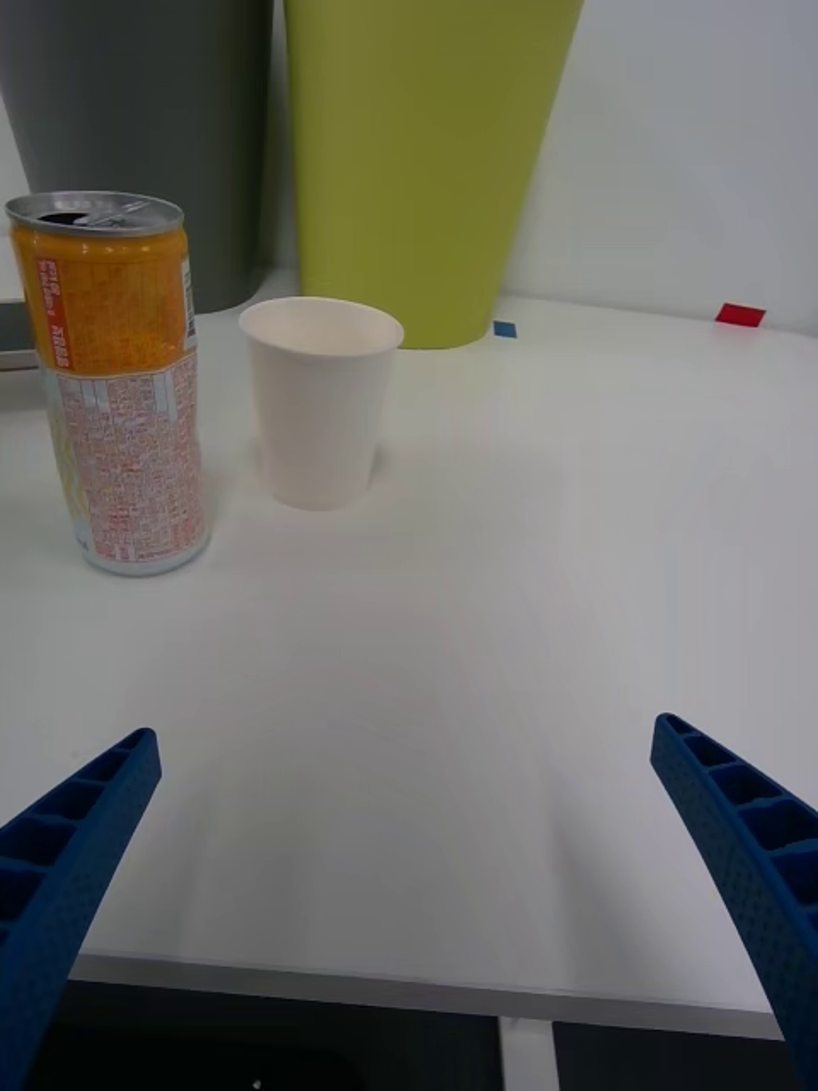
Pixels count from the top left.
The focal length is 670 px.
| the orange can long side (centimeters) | 13.8 |
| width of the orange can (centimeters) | 5.0 |
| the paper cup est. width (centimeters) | 5.8 |
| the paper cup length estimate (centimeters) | 9.9 |
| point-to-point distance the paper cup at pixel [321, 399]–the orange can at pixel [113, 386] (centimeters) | 8.6 |
